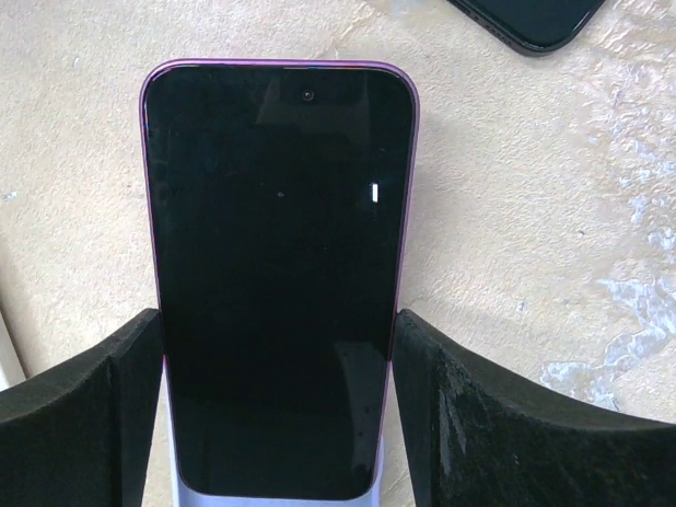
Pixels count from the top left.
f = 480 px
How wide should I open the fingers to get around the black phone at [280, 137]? 6.9 centimetres or so.
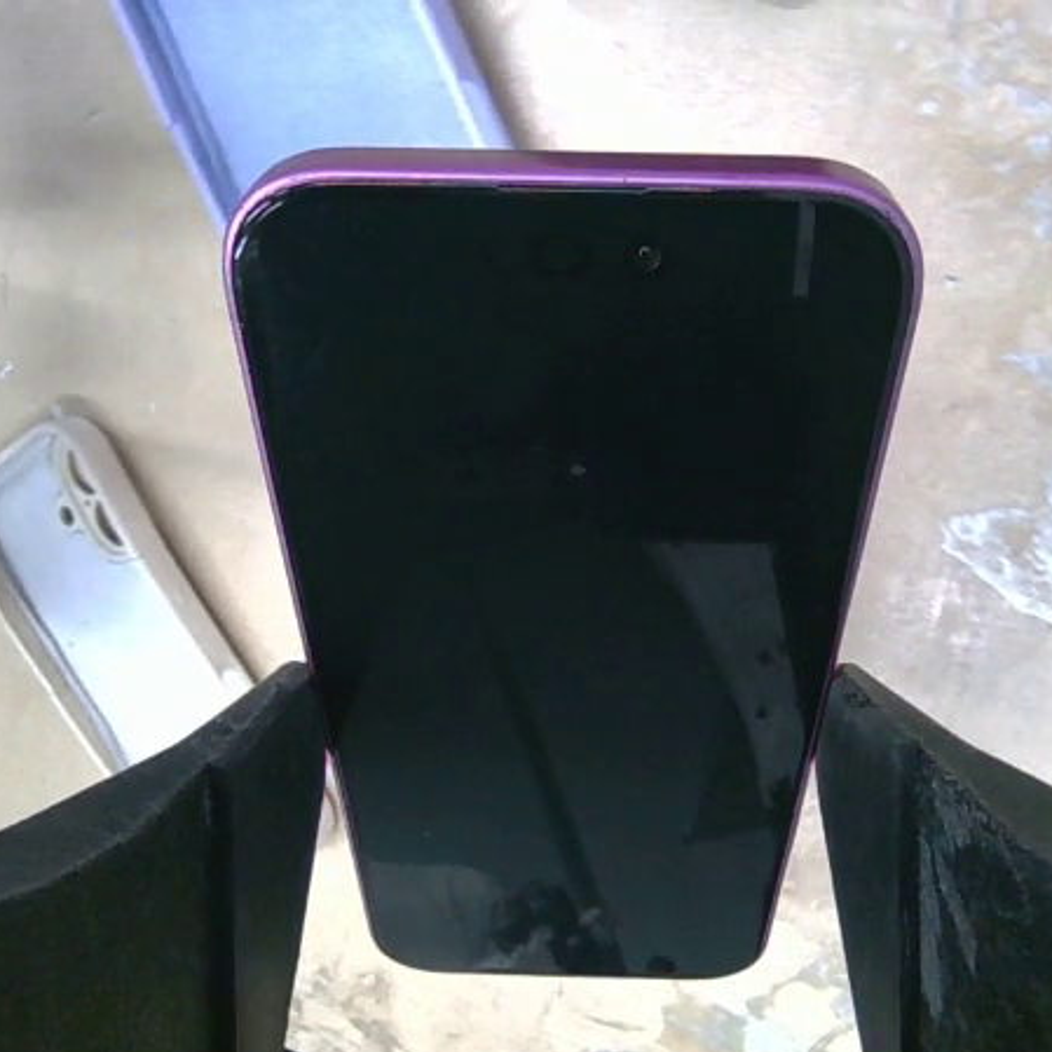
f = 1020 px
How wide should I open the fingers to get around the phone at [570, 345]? 6.9 centimetres or so.
